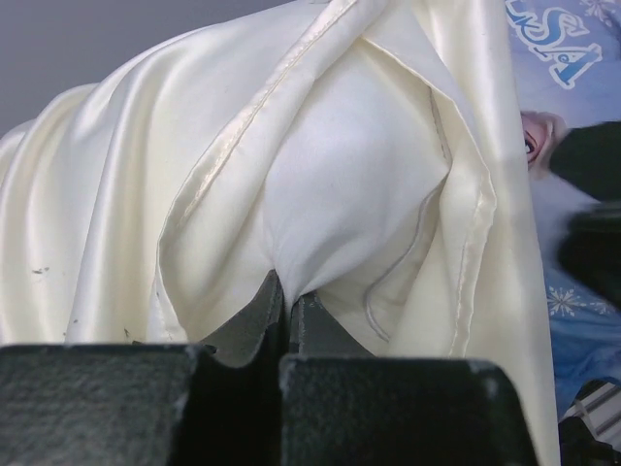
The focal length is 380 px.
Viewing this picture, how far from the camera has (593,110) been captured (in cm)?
43.7

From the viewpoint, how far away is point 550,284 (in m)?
0.450

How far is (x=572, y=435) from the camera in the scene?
54.5 centimetres

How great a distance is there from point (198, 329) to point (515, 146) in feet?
0.528

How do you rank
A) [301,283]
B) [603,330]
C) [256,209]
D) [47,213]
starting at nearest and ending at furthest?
[301,283]
[256,209]
[47,213]
[603,330]

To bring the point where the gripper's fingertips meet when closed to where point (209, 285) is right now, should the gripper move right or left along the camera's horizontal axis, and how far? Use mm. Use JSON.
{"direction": "left", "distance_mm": 33}

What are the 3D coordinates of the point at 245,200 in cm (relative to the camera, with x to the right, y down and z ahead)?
(-2.4, -1.3, 14.2)

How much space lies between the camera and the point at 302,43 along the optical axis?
155 mm

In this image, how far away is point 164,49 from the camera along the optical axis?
0.184m

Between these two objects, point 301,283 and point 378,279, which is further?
point 378,279

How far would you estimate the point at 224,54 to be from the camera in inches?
7.05

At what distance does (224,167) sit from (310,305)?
6.6 centimetres

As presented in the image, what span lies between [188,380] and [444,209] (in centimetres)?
13.9

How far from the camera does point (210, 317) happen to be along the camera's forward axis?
5.93 inches

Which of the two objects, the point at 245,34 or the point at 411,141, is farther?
the point at 245,34

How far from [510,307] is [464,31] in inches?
5.42

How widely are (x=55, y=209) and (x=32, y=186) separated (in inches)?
0.87

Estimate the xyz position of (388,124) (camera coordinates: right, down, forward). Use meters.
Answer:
(0.032, -0.045, 0.154)

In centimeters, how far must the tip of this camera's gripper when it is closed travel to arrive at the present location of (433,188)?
6.9

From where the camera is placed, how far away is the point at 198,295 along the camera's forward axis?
0.148m

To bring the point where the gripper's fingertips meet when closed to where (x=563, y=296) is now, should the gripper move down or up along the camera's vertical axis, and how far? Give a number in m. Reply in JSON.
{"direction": "down", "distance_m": 0.055}

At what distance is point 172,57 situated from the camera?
183mm

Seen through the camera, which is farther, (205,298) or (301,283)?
(205,298)

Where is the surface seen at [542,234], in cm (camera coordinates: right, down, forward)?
(27.6, -0.1, 44.5)

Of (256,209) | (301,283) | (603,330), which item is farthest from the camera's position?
(603,330)

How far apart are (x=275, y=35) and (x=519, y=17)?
46.4cm

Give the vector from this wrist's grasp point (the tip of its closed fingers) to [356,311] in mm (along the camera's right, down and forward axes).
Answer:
(25, 14, 8)
